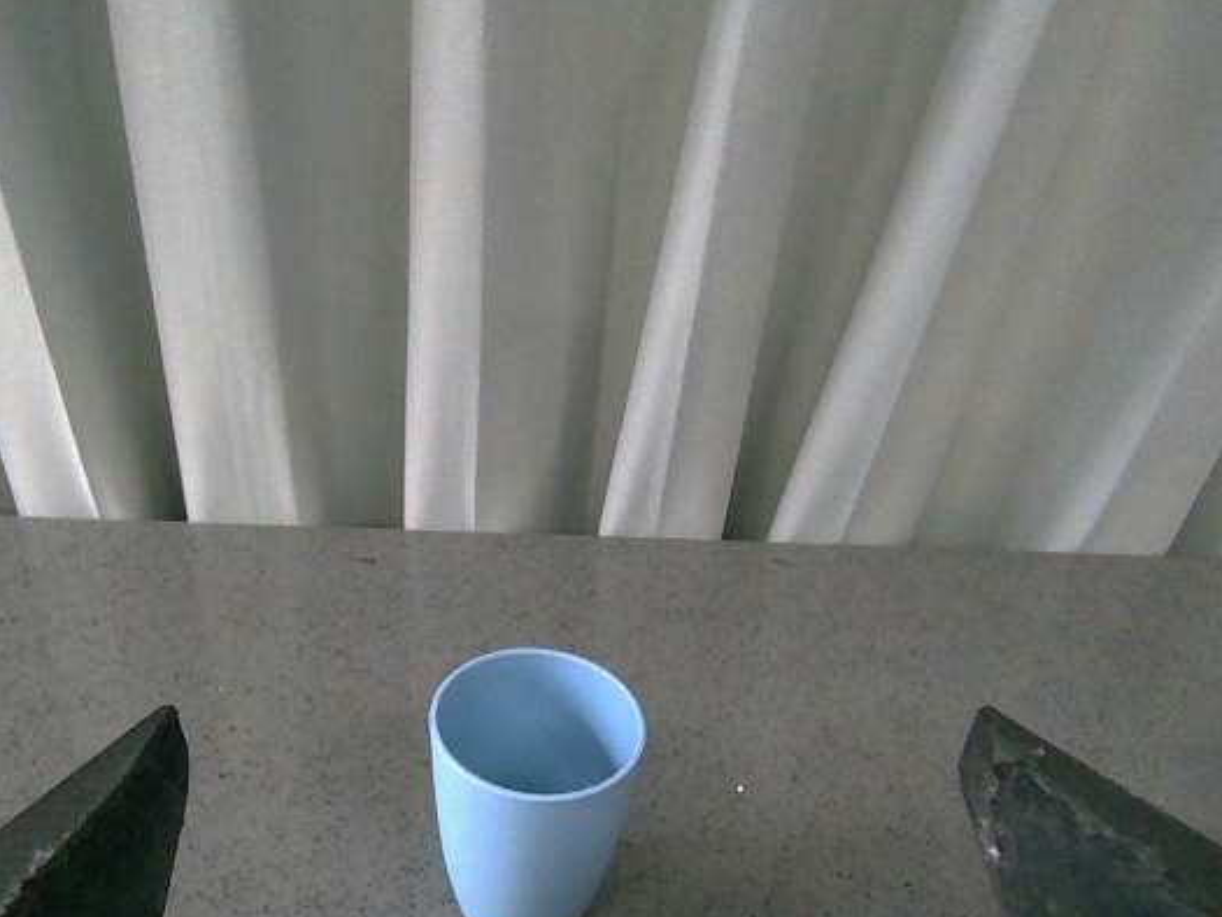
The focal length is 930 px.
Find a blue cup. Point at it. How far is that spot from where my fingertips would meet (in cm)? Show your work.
Where the fingertips would meet: at (561, 742), depth: about 10.2 cm
Blue cup: at (534, 729), depth: about 39.0 cm
Forward = object depth - fingertip depth = 39.0 - 10.2 = 28.8 cm
Right of the fingertips: about 1.4 cm
Down from the fingertips: about 5.5 cm
Straight-line distance = sqrt(forward^2 + right^2 + down^2) = sqrt(28.8^2 + 1.4^2 + 5.5^2) = 29.4 cm
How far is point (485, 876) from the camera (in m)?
0.342
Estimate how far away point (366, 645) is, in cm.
54.8
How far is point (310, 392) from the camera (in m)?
0.616
